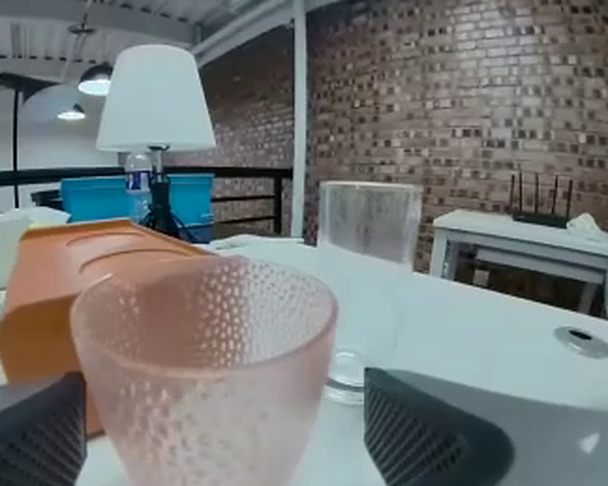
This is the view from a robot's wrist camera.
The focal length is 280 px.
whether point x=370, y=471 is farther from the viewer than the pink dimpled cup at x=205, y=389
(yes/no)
Yes
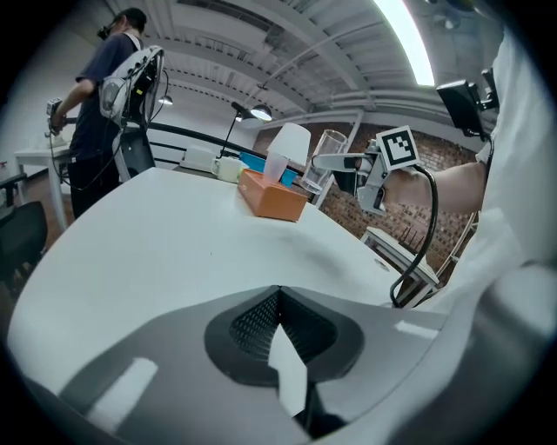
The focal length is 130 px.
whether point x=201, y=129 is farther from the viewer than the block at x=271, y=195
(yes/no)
Yes
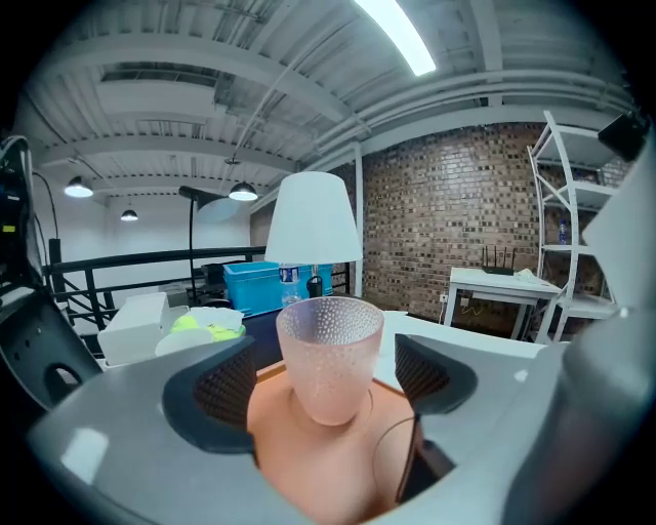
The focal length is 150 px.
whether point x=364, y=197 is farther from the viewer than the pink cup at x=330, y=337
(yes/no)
Yes
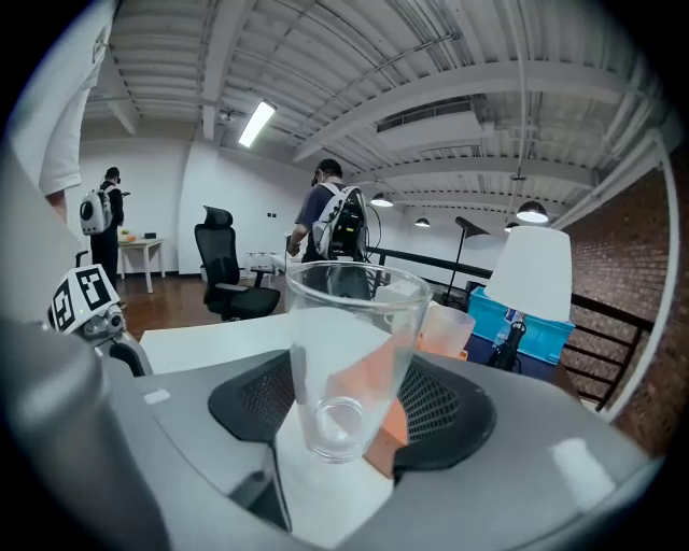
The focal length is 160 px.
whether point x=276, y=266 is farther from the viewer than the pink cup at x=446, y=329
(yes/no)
Yes
